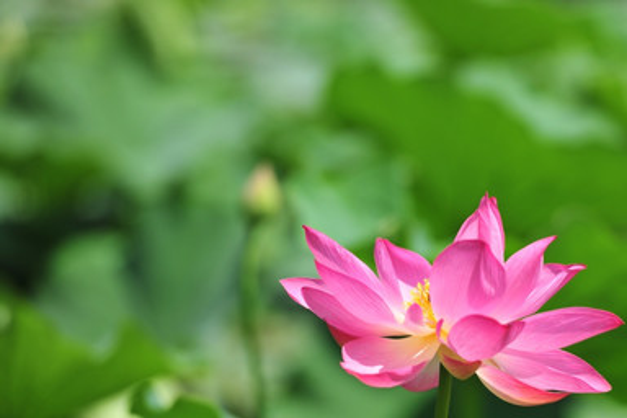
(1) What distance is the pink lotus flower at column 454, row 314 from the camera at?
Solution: 94.0 cm.
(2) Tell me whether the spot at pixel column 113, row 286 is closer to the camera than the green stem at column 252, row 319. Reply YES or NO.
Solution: NO.
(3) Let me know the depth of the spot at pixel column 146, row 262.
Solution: 202.6 cm.
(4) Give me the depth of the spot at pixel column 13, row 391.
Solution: 143.9 cm.
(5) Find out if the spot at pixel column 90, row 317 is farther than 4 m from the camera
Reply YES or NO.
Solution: NO.
